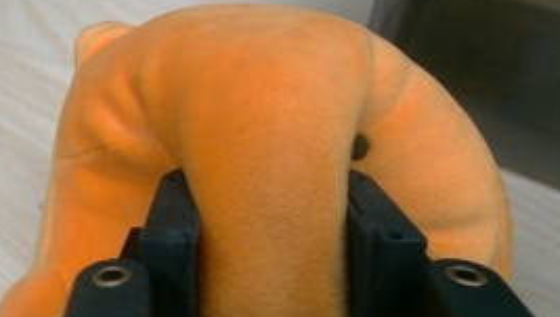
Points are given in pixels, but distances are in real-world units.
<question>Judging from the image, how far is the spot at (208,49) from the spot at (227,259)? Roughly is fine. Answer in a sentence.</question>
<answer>I get 0.04 m.</answer>
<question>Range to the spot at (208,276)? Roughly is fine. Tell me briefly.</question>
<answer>Approximately 0.08 m.</answer>
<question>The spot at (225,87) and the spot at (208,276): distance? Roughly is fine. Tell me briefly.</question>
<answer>Estimated: 0.04 m.</answer>
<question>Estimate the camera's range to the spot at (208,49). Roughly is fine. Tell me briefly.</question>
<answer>0.09 m.</answer>
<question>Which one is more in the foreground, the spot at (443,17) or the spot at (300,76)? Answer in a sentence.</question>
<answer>The spot at (300,76) is closer.</answer>
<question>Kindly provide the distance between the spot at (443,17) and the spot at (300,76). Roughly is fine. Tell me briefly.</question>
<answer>Around 0.23 m, point to point.</answer>
